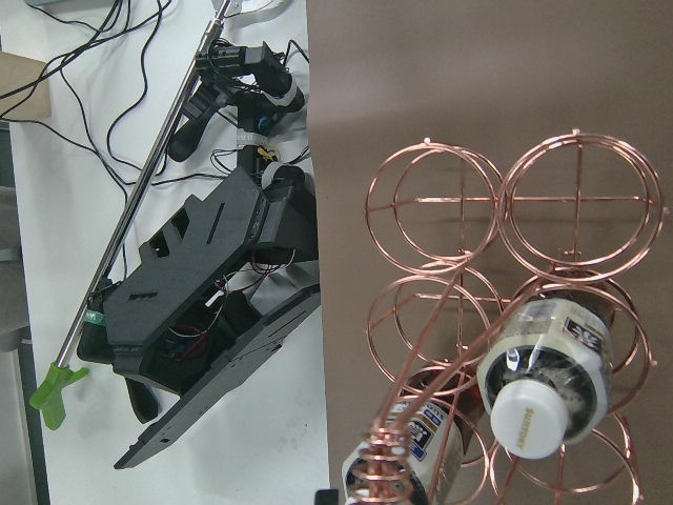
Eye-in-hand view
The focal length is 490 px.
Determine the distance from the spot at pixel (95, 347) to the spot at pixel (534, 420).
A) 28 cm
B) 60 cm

B

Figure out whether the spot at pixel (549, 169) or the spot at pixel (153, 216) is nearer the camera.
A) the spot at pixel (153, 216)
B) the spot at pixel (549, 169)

B

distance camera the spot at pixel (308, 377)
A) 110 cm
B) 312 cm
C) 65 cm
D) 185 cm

C

